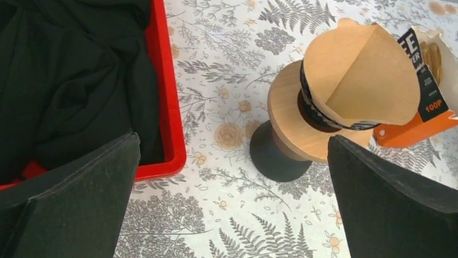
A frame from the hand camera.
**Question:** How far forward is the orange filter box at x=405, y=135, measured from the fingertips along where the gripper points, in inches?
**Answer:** Still 7.3 inches.

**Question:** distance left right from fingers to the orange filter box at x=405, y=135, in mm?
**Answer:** It comes to 245 millimetres right.

